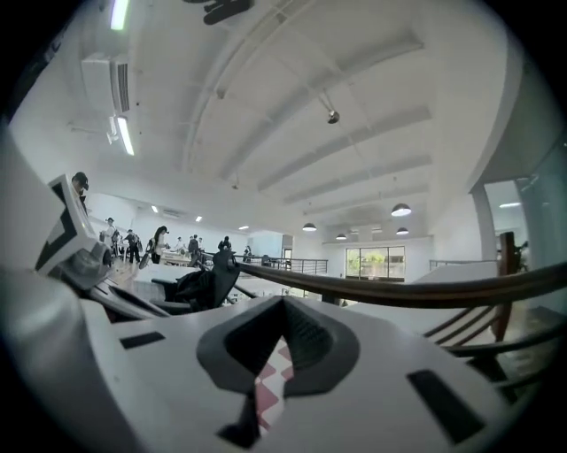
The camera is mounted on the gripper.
Query: What's the length of the vector from the surface at column 322, row 126 to the surface at column 361, row 194? Measure in metres. Number only.
Result: 2.86
Query: Which is closer: the surface at column 219, row 126, the surface at column 331, row 282?
Result: surface at column 331, row 282
Query: Would you say the surface at column 322, row 126 is behind the surface at column 336, row 142, depth-wise, from the camera's view?
Result: No
